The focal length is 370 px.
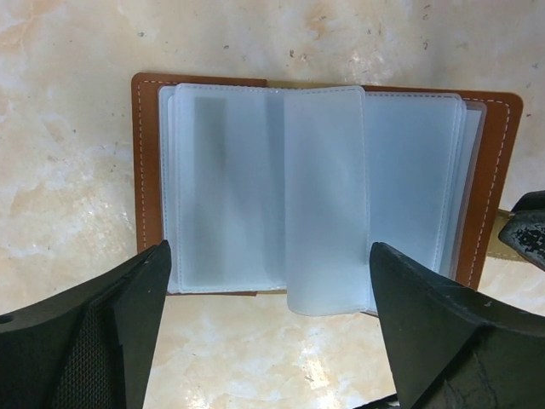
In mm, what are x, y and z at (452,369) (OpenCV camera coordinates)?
(40, 37, 82)

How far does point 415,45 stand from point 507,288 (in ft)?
0.463

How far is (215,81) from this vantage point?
16.1 cm

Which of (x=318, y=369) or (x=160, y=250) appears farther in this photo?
(x=318, y=369)

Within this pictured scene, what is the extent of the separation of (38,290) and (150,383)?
0.254 ft

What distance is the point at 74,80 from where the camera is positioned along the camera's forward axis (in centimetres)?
15.6

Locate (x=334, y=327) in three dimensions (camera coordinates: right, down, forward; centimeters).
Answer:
(3.4, 6.8, 20.2)

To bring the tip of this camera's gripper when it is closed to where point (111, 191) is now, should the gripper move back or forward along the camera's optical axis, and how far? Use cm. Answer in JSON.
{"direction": "forward", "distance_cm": 2.2}

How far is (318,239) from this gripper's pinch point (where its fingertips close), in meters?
0.022

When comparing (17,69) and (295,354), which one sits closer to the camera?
(17,69)

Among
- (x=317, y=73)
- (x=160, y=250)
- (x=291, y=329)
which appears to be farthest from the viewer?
(x=291, y=329)

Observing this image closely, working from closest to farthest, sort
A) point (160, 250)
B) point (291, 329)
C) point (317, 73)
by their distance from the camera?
point (160, 250) < point (317, 73) < point (291, 329)

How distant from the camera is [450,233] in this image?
149 mm

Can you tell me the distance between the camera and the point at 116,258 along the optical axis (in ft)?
0.591

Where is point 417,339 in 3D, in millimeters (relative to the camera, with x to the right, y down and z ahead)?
(40, 37, 102)

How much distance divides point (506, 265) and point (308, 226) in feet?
0.408

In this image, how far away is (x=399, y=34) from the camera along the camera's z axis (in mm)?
163

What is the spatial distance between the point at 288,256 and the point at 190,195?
0.163ft

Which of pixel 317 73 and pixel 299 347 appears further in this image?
pixel 299 347

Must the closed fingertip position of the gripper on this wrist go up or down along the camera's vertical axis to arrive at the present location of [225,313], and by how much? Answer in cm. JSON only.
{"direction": "down", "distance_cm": 3.8}

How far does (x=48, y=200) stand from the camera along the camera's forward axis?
0.556 feet

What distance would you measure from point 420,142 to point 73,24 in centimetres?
14.9

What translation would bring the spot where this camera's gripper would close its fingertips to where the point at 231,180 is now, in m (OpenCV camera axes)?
(-0.016, -0.030, 0.007)

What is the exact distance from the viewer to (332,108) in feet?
0.470

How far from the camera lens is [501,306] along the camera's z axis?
0.280ft

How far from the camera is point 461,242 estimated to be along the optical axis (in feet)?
0.485

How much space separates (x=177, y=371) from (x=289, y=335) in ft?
0.212
